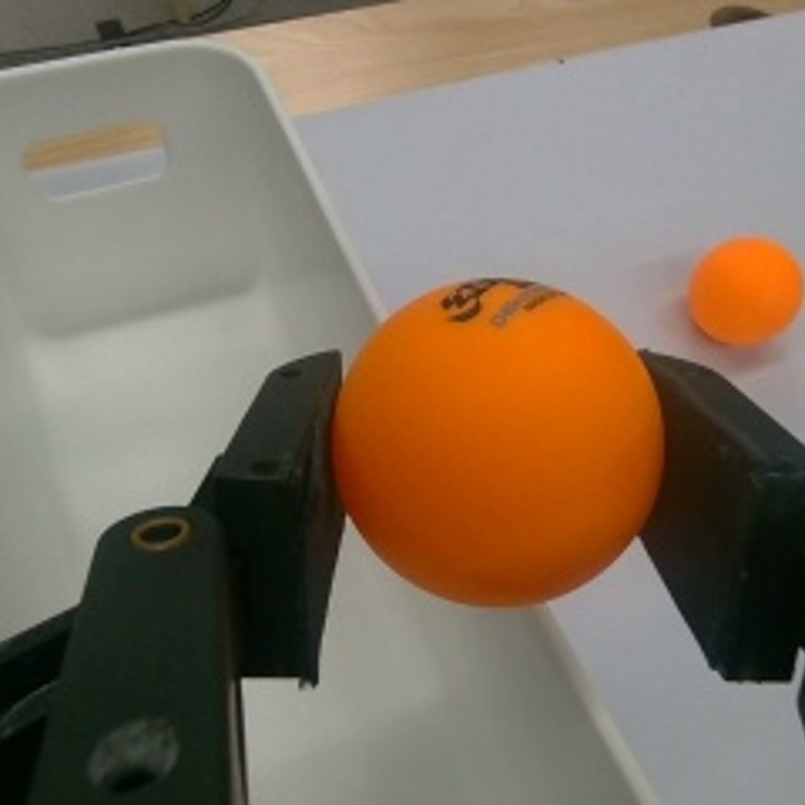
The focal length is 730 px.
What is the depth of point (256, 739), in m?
0.20
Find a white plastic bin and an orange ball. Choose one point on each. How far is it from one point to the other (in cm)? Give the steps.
White plastic bin: pixel (112, 283), depth ≈ 25.3 cm
Orange ball: pixel (746, 286), depth ≈ 26.2 cm
Gap in the image plane ≈ 22.5 cm
Depth gap = 26.2 - 25.3 = 0.9 cm
Straight-line distance = √(gap in the image plane² + depth gap²) = √(22.5² + 0.9²) = 22.5 cm
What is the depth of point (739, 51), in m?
0.39
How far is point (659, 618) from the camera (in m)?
0.23
